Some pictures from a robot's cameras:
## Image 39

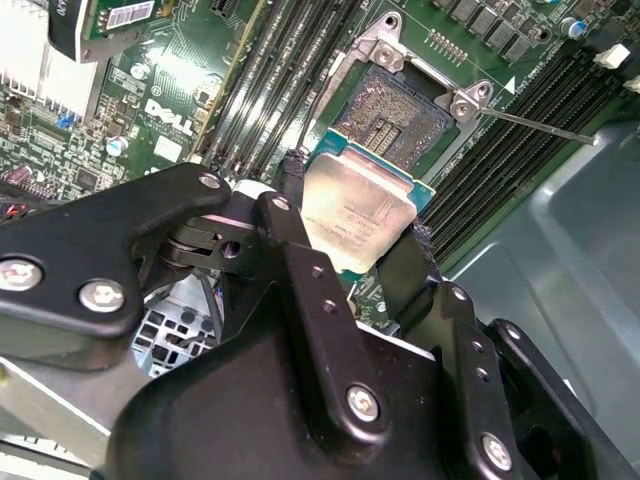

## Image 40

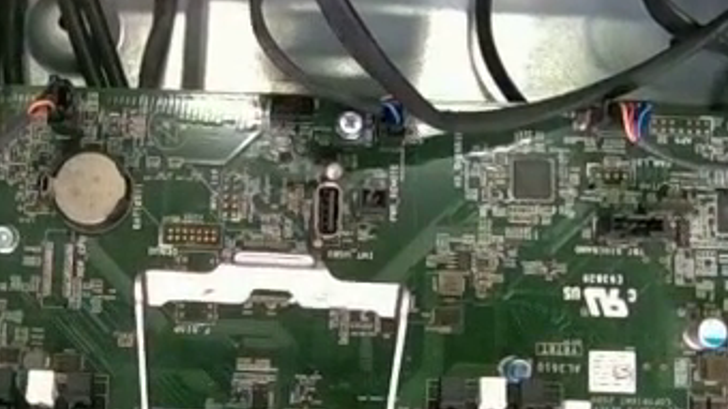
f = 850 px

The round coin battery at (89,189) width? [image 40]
2.2 centimetres
